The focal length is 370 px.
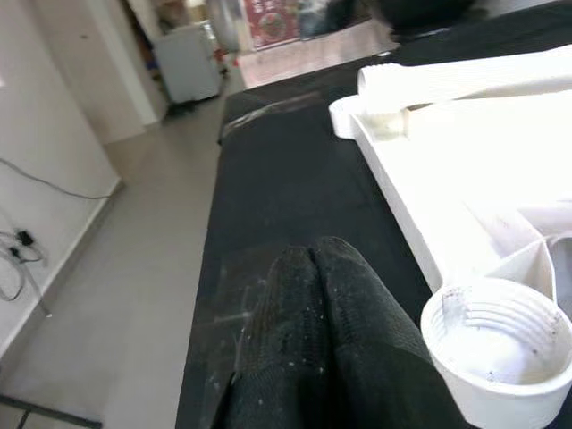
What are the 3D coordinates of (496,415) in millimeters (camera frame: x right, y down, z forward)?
(82, 80, 146)

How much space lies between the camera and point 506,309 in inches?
6.29

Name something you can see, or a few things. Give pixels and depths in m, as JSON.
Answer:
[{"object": "threaded socket", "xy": [496, 343], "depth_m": 0.154}]

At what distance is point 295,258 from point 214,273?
212mm

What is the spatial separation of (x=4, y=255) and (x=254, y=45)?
1.104 meters

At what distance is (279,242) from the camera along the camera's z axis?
0.296 metres

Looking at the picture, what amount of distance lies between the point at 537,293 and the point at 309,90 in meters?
0.527

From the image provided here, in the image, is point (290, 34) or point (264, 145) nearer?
point (264, 145)

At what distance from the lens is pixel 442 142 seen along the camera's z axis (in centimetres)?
35.3

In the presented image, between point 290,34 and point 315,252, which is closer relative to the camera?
point 315,252

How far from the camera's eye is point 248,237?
0.314 m

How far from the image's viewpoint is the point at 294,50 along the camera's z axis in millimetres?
1188

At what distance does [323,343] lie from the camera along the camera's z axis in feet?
0.206

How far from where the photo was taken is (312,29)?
1.164 metres

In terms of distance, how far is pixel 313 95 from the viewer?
1.949ft

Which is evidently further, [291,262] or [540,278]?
[540,278]

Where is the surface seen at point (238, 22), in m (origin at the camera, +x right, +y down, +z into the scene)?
(-0.172, -0.613, 1.167)

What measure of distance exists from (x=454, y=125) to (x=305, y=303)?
34.8 centimetres
